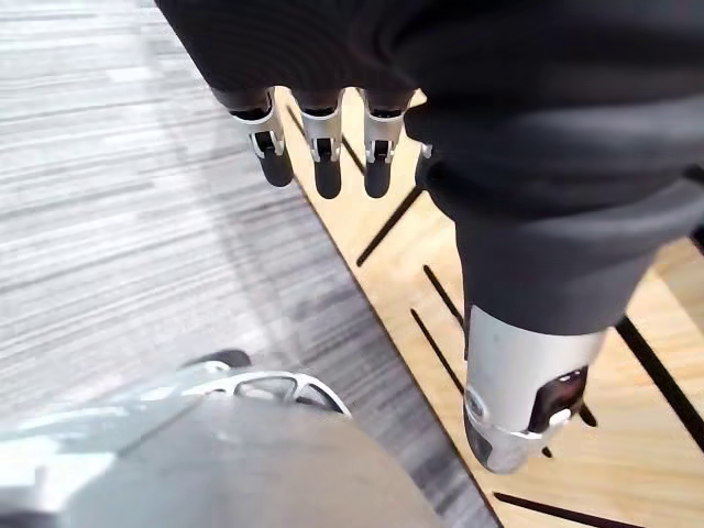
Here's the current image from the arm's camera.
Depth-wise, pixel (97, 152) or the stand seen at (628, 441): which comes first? the stand seen at (628, 441)
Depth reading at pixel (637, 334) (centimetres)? 25.2 centimeters
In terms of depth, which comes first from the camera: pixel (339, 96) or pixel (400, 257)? pixel (339, 96)
